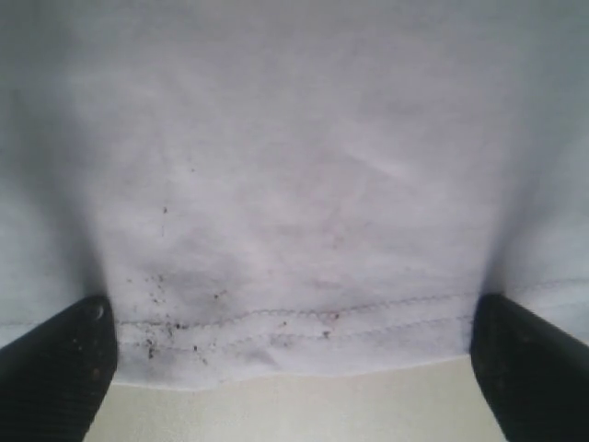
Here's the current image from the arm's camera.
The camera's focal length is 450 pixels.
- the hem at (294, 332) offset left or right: Left: 0.1cm.
